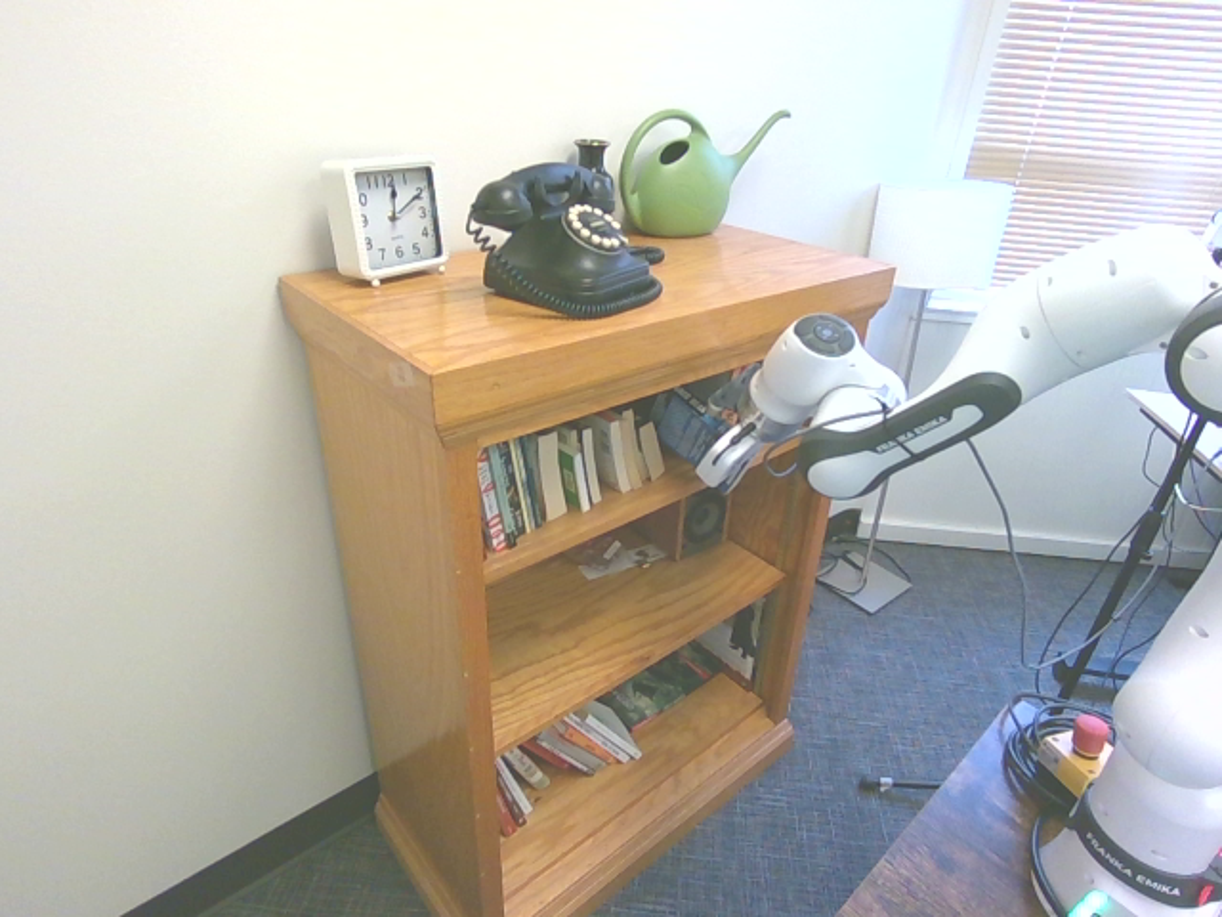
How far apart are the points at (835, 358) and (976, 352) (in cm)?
15.9
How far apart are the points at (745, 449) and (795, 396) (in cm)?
10.9
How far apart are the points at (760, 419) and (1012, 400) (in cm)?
30.9
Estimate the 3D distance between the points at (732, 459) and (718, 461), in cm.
1.7
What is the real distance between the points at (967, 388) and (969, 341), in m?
0.05
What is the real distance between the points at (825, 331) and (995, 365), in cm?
20.1
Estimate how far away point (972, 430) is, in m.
0.76
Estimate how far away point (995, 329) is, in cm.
72.7
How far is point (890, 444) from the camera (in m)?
0.80
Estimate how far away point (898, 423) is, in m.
0.79
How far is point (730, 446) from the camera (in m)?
0.97
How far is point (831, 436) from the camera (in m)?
0.85
